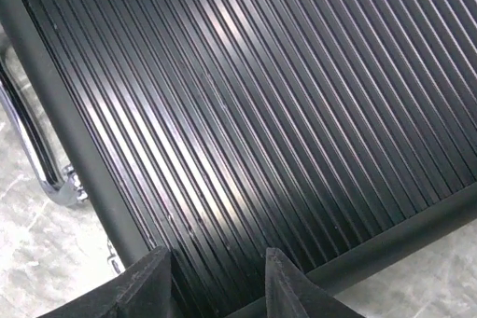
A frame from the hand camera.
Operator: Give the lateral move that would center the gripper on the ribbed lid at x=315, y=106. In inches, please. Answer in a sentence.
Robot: The sideways correction needed to align the end effector with the ribbed lid at x=315, y=106 is 1.5in to the right.
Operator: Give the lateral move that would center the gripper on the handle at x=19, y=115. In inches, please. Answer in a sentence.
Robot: The sideways correction needed to align the end effector with the handle at x=19, y=115 is 4.4in to the left.
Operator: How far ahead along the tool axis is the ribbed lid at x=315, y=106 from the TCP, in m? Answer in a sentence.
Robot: Along the tool axis, the ribbed lid at x=315, y=106 sits beyond the tool tip by 0.048m.
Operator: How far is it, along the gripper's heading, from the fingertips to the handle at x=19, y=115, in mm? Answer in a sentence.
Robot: The remaining forward travel before the fingers are even with the handle at x=19, y=115 is 97mm.
